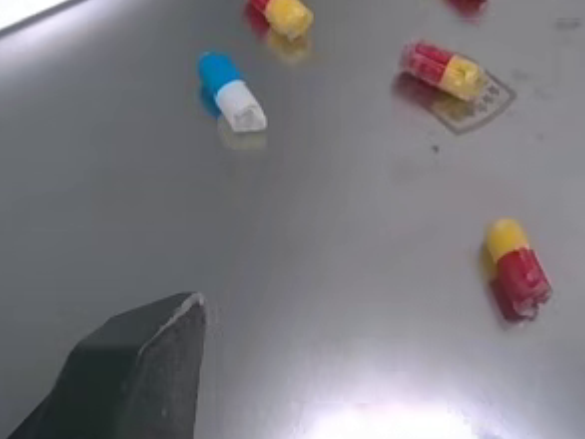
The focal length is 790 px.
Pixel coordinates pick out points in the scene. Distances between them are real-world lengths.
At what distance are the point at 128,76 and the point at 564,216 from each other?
9.5cm

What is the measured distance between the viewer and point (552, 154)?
16.4 centimetres

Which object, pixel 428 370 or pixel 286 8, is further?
pixel 286 8

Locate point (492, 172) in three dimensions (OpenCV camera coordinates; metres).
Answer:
(0.041, -0.010, 0.160)

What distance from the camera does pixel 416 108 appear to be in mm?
170

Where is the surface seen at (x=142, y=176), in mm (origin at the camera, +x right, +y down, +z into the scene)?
(-28, -8, 155)

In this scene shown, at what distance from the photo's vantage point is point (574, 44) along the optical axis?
184 mm

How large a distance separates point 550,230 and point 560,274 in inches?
0.40

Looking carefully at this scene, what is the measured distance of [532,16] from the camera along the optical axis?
189 mm

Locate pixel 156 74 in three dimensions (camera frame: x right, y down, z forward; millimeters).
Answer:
(-28, -31, 171)

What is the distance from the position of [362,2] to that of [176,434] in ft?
0.41

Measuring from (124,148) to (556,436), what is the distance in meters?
0.10

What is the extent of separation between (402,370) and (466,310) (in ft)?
0.06

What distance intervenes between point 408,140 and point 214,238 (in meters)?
0.05

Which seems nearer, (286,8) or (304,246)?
(304,246)

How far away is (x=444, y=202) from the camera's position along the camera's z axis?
0.508 ft

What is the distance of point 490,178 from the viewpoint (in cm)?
15.9

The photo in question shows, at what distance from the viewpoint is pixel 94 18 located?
181mm

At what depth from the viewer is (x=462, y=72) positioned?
16.9cm

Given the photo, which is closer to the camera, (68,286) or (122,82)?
(68,286)

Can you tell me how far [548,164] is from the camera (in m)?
0.16
